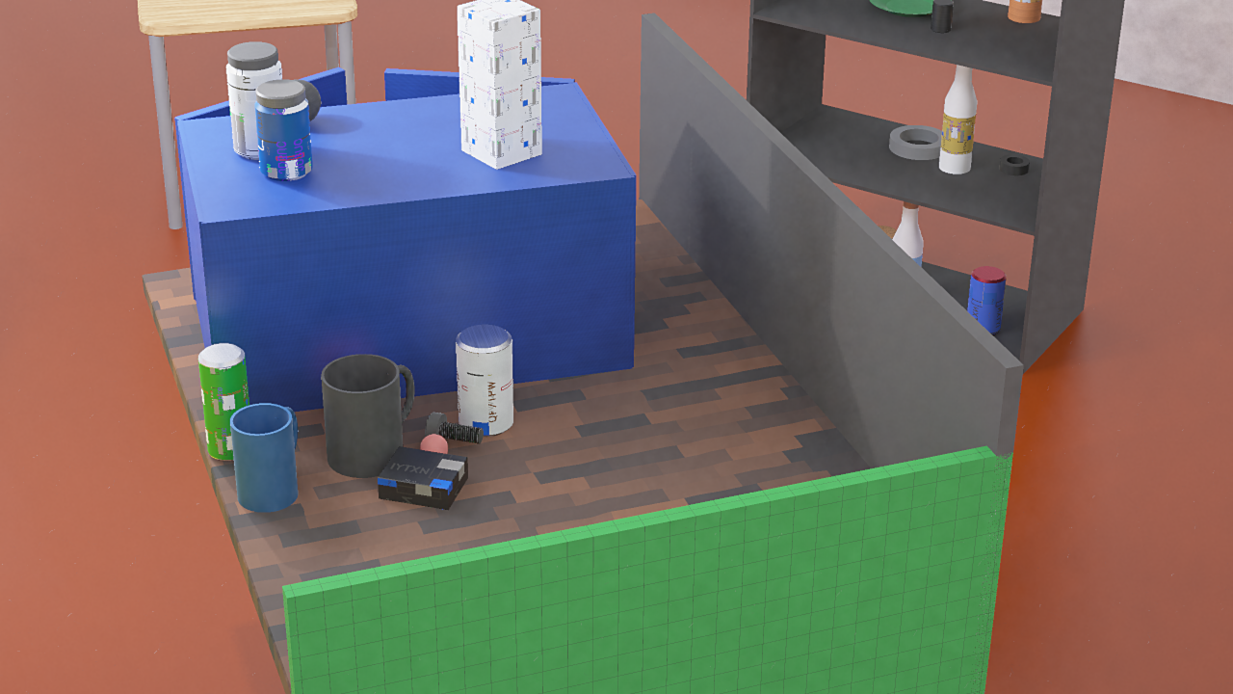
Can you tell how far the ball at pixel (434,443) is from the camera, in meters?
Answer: approximately 2.5m
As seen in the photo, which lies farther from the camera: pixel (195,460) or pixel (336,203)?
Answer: pixel (195,460)
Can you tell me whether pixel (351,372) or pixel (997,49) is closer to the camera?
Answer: pixel (351,372)
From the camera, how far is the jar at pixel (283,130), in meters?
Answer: approximately 2.5m
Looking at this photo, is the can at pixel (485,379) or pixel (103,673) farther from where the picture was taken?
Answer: pixel (103,673)
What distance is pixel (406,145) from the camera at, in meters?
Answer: approximately 2.6m
